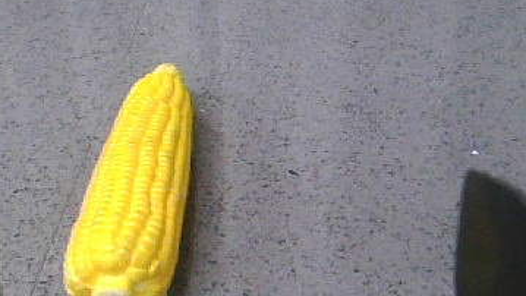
How do I get my jaws over to the corn at (120, 263)? Need all three directions. In cm, please. Answer in a sentence. The hand-frame displacement from the fingertips to the corn at (120, 263) is 4.5 centimeters left, 11.7 centimeters down and 15.6 centimeters forward.
